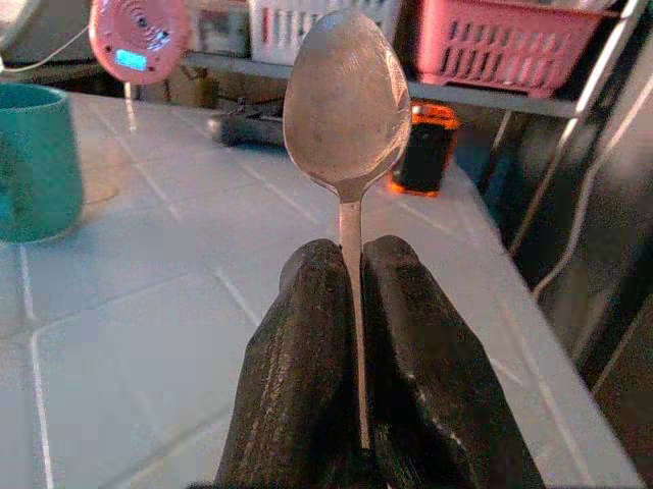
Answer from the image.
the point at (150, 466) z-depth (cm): 16.2
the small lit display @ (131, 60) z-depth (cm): 62.6
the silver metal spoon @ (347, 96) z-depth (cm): 12.5
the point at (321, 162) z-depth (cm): 12.6
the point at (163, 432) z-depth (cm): 17.5
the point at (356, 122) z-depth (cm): 12.4
